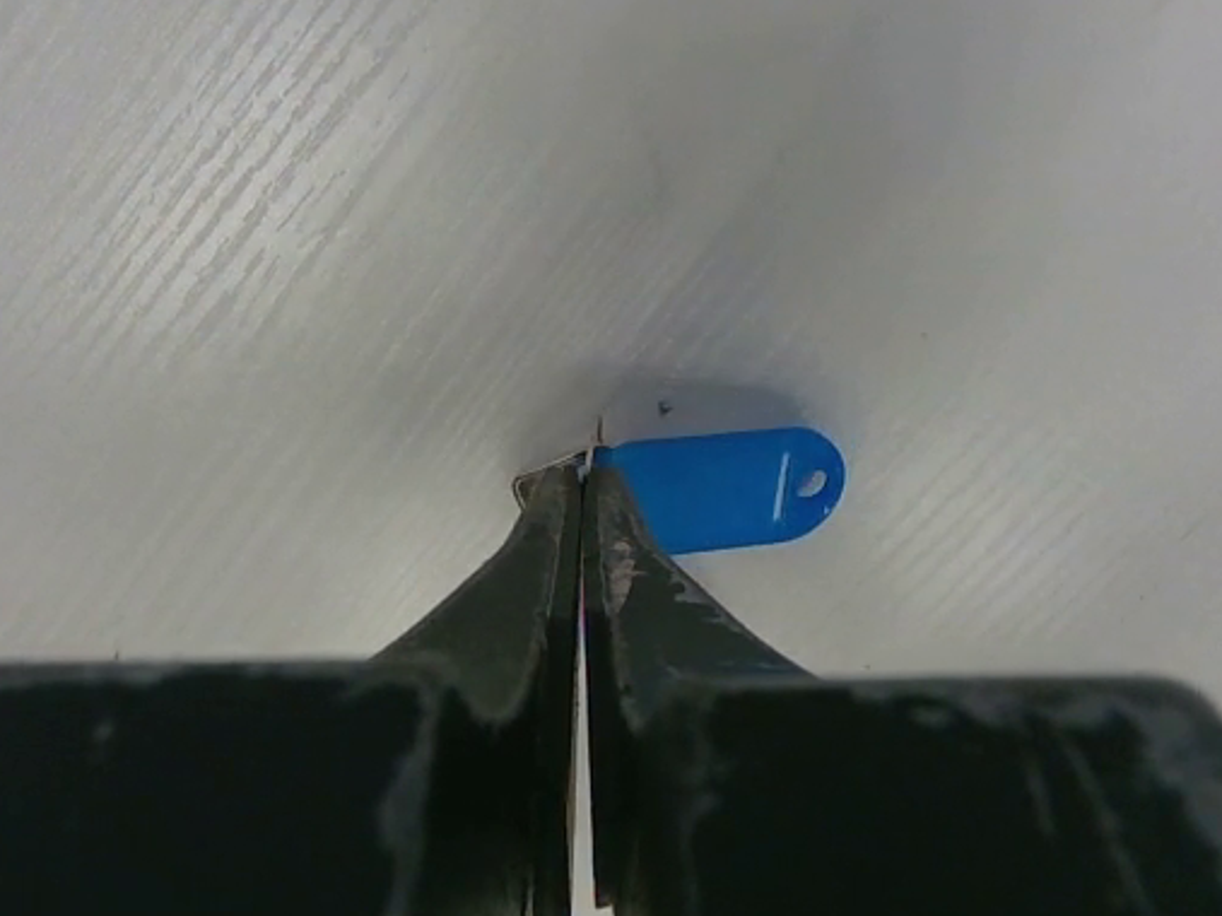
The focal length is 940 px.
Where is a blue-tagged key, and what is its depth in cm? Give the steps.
Location: (719, 485)
Edges: (717, 435), (727, 548)
Apparent size = sqrt((727 - 717)^2 + (548 - 435)^2) = 113 px
Actual size ≈ 2.1 cm
Distance from the camera = focal length * actual size / apparent size = 940 * 2.1 / 113 = 17.5 cm
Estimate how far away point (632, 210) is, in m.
0.153
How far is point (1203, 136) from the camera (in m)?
0.159
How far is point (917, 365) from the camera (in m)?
0.165
